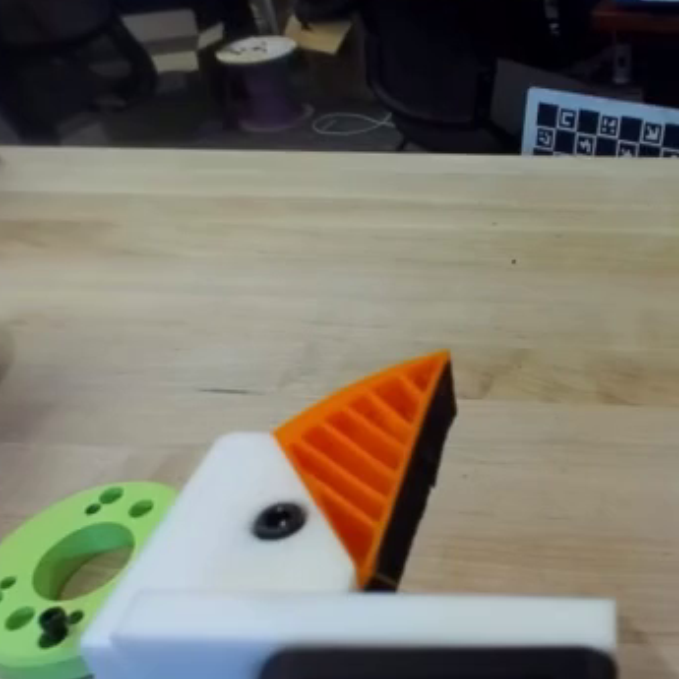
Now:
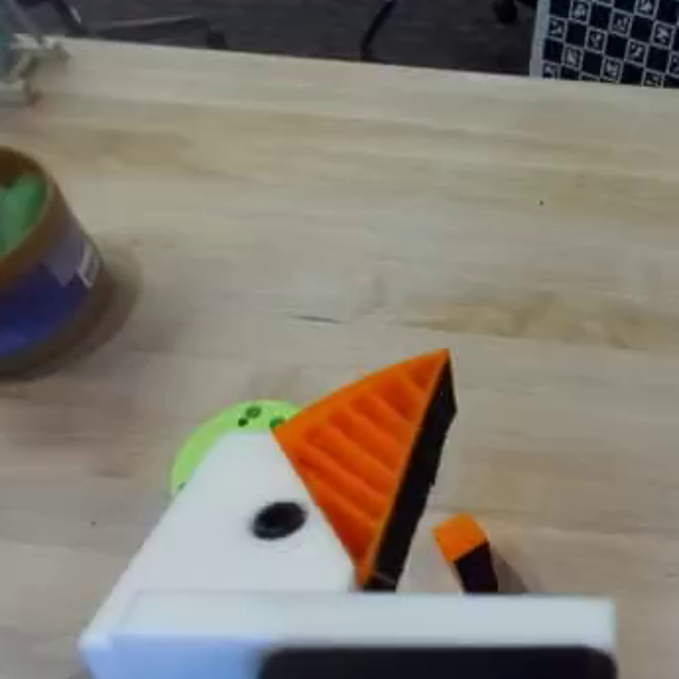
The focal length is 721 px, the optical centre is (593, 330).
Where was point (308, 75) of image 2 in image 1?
[259, 164]
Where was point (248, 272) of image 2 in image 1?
[151, 346]
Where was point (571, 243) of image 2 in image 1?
[549, 298]
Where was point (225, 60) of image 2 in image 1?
[171, 155]
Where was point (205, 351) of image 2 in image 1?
[73, 434]
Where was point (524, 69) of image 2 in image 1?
hidden
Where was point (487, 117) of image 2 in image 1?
[453, 189]
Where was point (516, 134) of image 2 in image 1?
[485, 202]
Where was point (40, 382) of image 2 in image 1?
out of view
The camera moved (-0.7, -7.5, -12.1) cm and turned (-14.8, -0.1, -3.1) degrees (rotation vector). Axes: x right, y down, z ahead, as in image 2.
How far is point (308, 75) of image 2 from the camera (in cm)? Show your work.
In image 1: (259, 164)
Lens distortion: small
Corrected for the turn = (259, 164) rotated by (14.8, 0.1, 3.1) degrees = (241, -70)
Disparity in y = -70 − 75 = -145 px
Pixels from centre = -70 − 330 = -400 px
Depth = (focal length × move down − pixels from centre × move ahead) / disparity = (721 × (-7.5) − (-400) × (-12.1)) / (-145) = (-5407.5 − 4840) / (-145) = -10247.5 / (-145) = 70.7 cm
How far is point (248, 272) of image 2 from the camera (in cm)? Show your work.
In image 1: (151, 346)
Lens distortion: small
Corrected for the turn = (151, 346) rotated by (14.8, 0.1, 3.1) degrees = (143, 132)
Disparity in y = 132 − 272 = -140 px
Pixels from centre = 132 − 330 = -198 px
Depth = (focal length × move down − pixels from centre × move ahead) / disparity = (721 × (-7.5) − (-198) × (-12.1)) / (-140) = (-5407.5 − 2395.8) / (-140) = -7803.3 / (-140) = 55.7 cm
